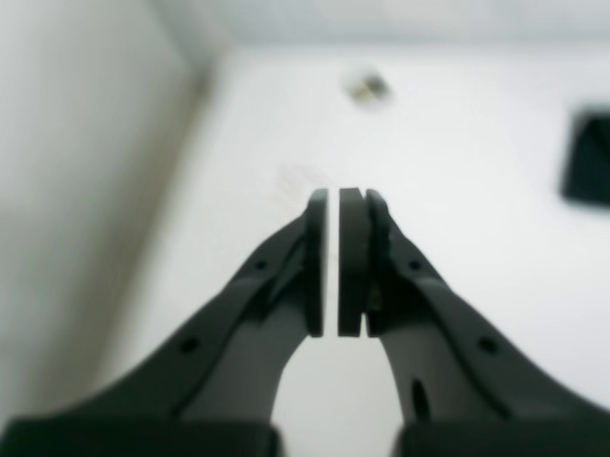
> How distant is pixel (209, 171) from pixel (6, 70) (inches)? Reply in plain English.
Pixel (6, 70) and pixel (209, 171) sit about 9.2 inches from each other.
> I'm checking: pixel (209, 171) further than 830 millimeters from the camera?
No.
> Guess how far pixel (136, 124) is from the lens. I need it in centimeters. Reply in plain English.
Pixel (136, 124) lies at roughly 56.0 centimeters from the camera.
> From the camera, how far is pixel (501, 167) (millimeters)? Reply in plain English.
The estimated depth of pixel (501, 167) from the camera is 375 millimeters.
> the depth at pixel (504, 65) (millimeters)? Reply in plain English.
The distance from the camera to pixel (504, 65) is 426 millimeters.
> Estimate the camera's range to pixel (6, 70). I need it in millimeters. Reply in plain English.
Looking through the camera, pixel (6, 70) is about 414 millimeters away.
